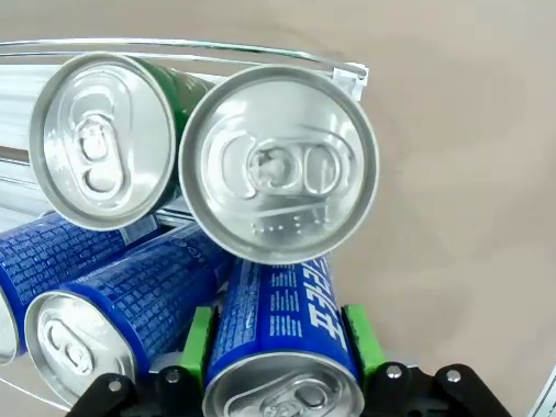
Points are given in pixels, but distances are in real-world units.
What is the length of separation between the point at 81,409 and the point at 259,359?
0.05 meters

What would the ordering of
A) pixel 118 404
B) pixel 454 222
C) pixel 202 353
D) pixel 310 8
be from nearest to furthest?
1. pixel 118 404
2. pixel 202 353
3. pixel 310 8
4. pixel 454 222

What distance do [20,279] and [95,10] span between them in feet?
0.65

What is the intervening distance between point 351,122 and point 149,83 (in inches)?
2.22

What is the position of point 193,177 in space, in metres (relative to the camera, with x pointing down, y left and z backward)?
(-0.008, 0.023, -0.104)

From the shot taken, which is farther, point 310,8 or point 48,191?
point 310,8

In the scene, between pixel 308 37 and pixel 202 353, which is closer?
pixel 202 353

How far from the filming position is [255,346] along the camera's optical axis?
0.338ft

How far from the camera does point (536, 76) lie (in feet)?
0.70

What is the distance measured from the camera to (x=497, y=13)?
0.677 ft

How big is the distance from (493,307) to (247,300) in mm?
210

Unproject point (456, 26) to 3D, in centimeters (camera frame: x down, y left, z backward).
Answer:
(-11.4, -11.2, -21.2)

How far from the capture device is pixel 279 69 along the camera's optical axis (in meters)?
0.10

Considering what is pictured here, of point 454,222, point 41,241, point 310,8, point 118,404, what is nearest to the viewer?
point 118,404

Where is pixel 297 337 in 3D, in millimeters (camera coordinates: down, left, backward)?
(36, -5, -106)

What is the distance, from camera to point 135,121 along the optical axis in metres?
0.10

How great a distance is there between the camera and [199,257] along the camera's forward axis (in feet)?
0.60

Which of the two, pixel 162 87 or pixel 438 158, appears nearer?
pixel 162 87

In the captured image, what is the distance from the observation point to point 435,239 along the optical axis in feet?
0.80

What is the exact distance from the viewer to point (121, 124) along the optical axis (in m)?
0.10

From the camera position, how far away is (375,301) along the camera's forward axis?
259 mm

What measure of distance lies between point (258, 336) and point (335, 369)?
2.3 cm

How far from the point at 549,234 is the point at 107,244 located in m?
0.28
